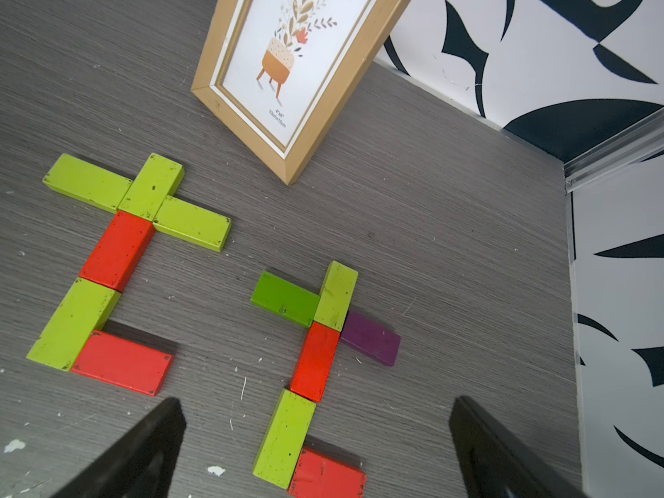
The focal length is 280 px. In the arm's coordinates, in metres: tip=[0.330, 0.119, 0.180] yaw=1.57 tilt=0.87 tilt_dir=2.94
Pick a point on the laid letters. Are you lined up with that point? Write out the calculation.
Laid letters: pixel (117, 250)
Where the gripper would land if lowered vertically: (278, 386)
Gap right in the image: about -0.141 m
Gap up in the image: about 0.096 m
Image right, in the arm's axes = (cos(yaw), sin(yaw)) = (cos(1.57), sin(1.57)) = (0.001, 1.000)
Image up, in the arm's axes = (-sin(yaw), cos(yaw)) = (-1.000, 0.001)
Move = gap right * image right + gap up * image up = -0.141 * (0.001, 1.000) + 0.096 * (-1.000, 0.001) = (-0.096, -0.141) m
Target = tip + move = (0.330, 0.119) + (-0.096, -0.141) = (0.234, -0.022) m
Length of the move = sqrt((-0.096)^2 + (-0.141)^2) = 0.171 m
Lined up (within 0.02 m)? 0.171 >= 0.02, so no
